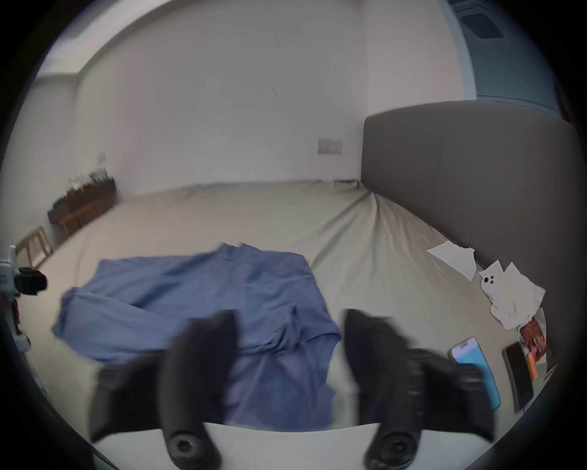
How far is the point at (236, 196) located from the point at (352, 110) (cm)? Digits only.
100.5

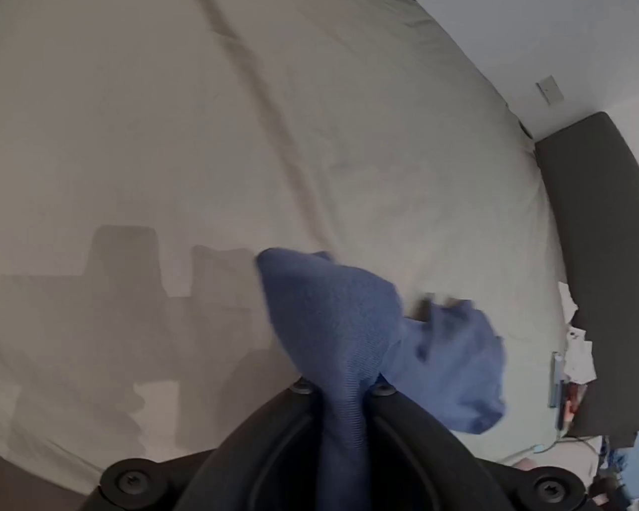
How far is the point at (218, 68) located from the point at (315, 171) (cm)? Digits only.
16.1

